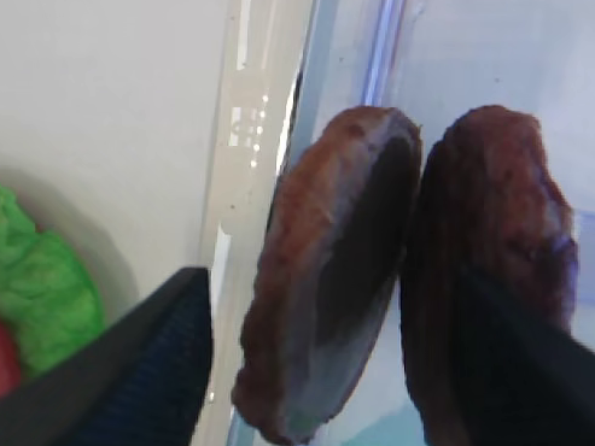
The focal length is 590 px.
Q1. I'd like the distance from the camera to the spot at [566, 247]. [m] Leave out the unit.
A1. 0.111

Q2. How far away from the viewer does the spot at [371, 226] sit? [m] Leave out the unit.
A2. 0.148

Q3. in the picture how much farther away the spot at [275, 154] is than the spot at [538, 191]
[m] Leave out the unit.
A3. 0.084

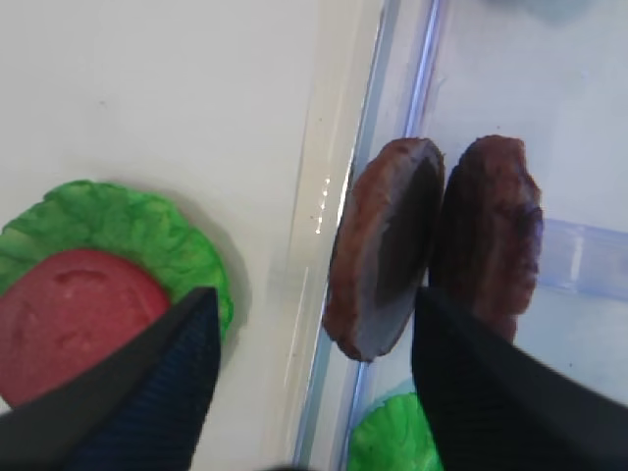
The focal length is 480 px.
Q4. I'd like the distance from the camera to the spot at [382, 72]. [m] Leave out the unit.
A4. 0.233

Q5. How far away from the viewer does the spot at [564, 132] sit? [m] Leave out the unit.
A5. 0.233

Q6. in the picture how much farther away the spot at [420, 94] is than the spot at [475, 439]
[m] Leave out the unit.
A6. 0.151

